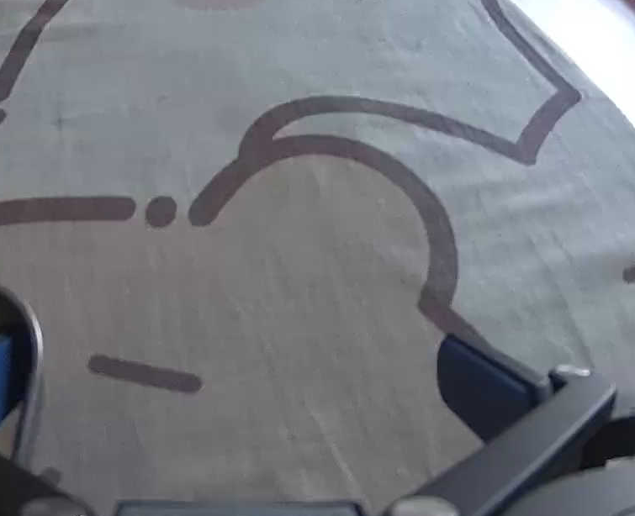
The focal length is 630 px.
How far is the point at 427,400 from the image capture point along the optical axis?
197mm

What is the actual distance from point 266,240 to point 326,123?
0.070 meters

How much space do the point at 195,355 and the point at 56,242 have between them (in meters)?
0.068

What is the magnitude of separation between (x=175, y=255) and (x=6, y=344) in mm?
106

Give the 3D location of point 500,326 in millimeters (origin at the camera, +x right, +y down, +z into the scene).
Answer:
(65, 25, 217)

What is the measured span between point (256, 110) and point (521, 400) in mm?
197

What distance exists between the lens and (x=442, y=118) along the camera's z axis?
28.1cm

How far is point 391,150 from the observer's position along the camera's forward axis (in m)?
0.263

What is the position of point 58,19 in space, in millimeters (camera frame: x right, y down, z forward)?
(-134, -123, 289)

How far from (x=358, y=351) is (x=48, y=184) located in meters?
0.134

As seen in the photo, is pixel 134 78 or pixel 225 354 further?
pixel 134 78

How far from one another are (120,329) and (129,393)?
23mm

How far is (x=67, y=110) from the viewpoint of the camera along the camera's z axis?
9.93 inches

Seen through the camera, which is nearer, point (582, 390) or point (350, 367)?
point (582, 390)

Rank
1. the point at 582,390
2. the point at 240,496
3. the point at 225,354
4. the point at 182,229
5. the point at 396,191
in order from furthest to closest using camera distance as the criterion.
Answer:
the point at 396,191 > the point at 182,229 > the point at 225,354 > the point at 240,496 > the point at 582,390

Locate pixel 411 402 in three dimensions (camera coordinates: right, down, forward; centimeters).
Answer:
(3.1, 4.6, 19.6)

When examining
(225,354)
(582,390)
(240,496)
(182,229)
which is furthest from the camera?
(182,229)

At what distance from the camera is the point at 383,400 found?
0.195 meters

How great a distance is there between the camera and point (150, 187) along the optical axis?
23.3cm

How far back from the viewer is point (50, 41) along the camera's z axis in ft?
0.911

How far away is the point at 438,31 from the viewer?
12.84 inches

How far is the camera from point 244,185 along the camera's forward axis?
241 millimetres
